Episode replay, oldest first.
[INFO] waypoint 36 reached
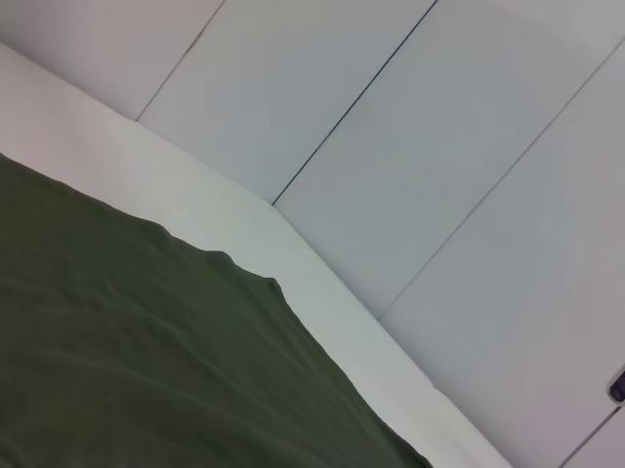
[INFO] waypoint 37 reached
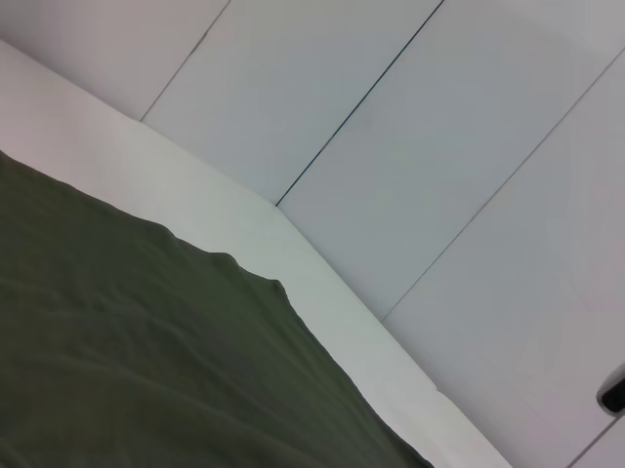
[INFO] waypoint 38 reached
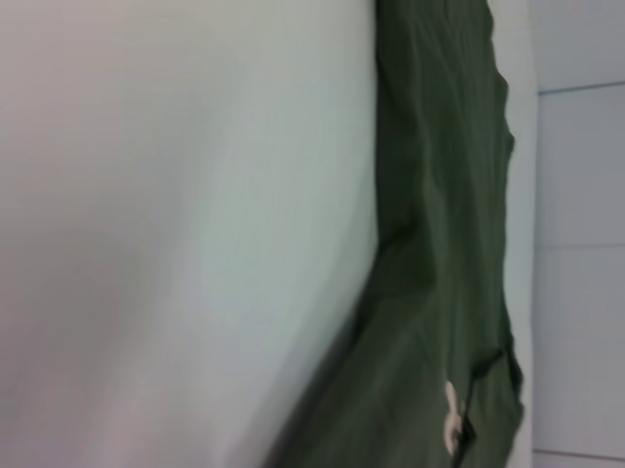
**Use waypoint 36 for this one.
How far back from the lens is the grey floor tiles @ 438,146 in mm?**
The depth of the grey floor tiles @ 438,146 is 1129 millimeters.

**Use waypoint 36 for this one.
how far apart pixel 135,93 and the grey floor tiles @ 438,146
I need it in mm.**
From pixel 135,93 to the grey floor tiles @ 438,146 it is 557 millimeters.

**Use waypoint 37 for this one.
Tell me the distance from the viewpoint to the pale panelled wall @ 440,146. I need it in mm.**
The camera sees the pale panelled wall @ 440,146 at a depth of 1129 millimeters.

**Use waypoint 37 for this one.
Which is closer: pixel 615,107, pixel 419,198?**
Between pixel 419,198 and pixel 615,107, the nearer to the camera turns out to be pixel 615,107.

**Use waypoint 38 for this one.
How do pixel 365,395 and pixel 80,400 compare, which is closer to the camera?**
In the comparison between pixel 365,395 and pixel 80,400, the closer to the camera is pixel 80,400.

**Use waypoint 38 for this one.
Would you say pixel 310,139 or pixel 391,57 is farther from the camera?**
As for pixel 310,139 and pixel 391,57, the farther away is pixel 391,57.

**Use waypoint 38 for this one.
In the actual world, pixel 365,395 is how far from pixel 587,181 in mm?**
From pixel 365,395 to pixel 587,181 it is 1091 millimeters.

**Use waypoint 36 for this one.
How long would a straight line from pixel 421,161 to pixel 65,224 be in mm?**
A straight line from pixel 421,161 to pixel 65,224 would be 787 millimeters long.

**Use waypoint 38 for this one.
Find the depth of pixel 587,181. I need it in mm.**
The distance between the lens and pixel 587,181 is 1170 millimeters.

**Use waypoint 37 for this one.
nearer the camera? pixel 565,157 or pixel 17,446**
For pixel 565,157 versus pixel 17,446, closer to the camera is pixel 17,446.

